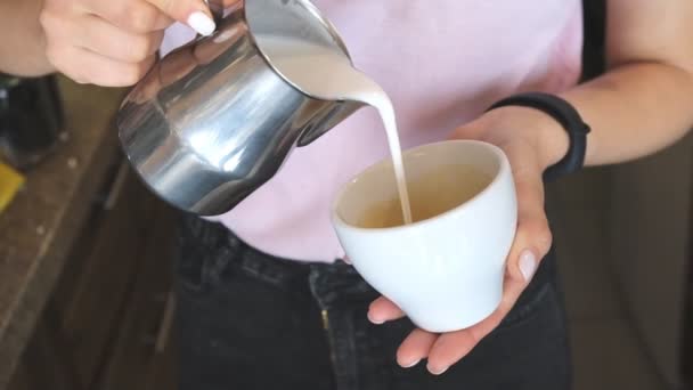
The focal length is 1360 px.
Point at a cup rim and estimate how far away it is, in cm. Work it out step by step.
Location: (438, 217)
Edge pixels: (333, 217), (508, 162)
Size in pixels = sqrt((508 - 333)^2 + (217 - 162)^2) = 183 px
Physical size: about 9.2 cm
Depth = focal length * physical size / size in pixels = 1360 * 9.2 / 183 = 68.4 cm
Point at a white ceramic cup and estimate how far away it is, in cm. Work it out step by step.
Location: (437, 245)
Edge pixels: (423, 147), (446, 330)
Size in pixels = sqrt((446 - 423)^2 + (330 - 147)^2) = 184 px
Physical size: about 9.2 cm
Depth = focal length * physical size / size in pixels = 1360 * 9.2 / 184 = 68.0 cm
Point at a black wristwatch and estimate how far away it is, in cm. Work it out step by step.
Location: (565, 122)
Edge pixels: (530, 92), (583, 163)
Size in pixels = sqrt((583 - 530)^2 + (163 - 92)^2) = 89 px
Physical size: about 5.1 cm
Depth = focal length * physical size / size in pixels = 1360 * 5.1 / 89 = 77.9 cm
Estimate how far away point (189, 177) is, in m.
0.679
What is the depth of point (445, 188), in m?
0.745
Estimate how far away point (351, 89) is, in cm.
66.0
